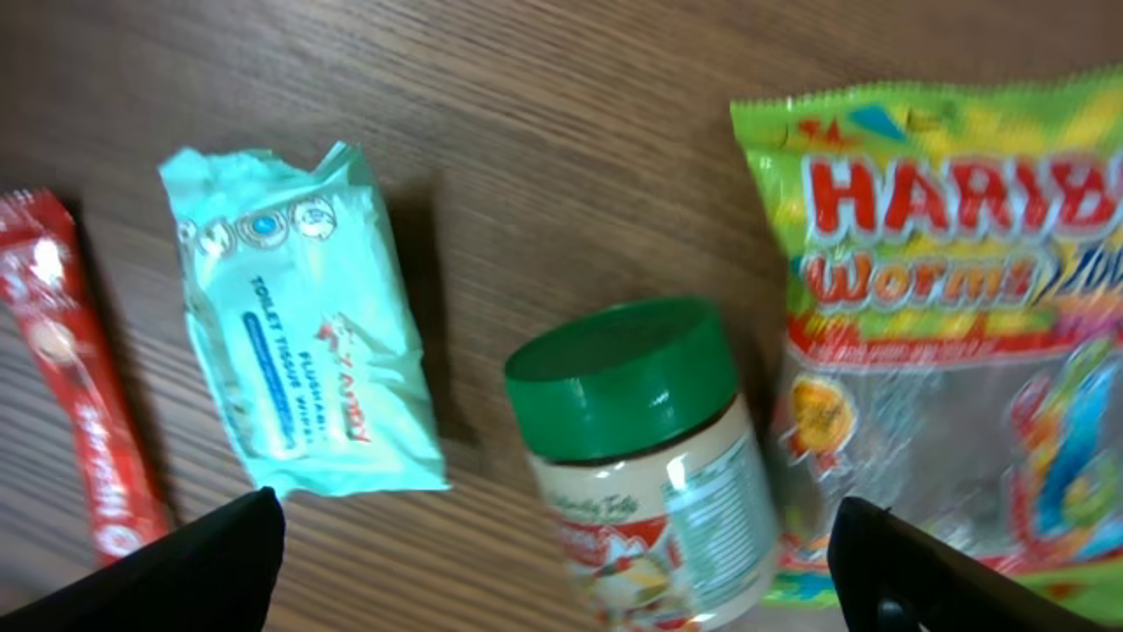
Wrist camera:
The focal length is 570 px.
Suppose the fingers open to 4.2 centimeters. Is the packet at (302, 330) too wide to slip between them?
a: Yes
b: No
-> a: Yes
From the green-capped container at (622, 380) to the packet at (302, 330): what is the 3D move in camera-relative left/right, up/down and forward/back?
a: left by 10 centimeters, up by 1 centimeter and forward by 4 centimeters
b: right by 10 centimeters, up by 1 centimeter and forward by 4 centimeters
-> a: left by 10 centimeters, up by 1 centimeter and forward by 4 centimeters
